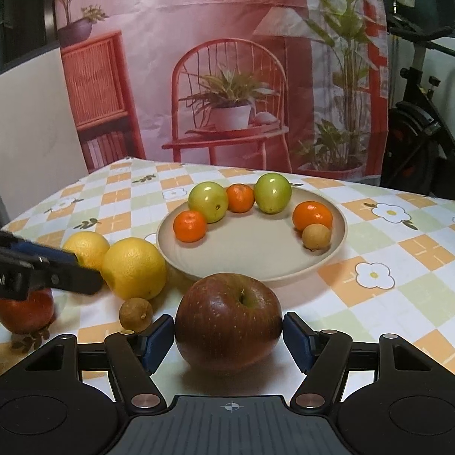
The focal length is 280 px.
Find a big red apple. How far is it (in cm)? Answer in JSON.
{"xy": [228, 321], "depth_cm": 12.1}
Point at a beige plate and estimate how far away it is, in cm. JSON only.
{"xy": [253, 254], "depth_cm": 28.0}
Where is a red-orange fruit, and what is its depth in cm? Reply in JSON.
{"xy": [24, 310], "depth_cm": 18.9}
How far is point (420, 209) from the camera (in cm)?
33.2
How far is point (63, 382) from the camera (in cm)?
5.7
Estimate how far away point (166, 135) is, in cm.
87.0
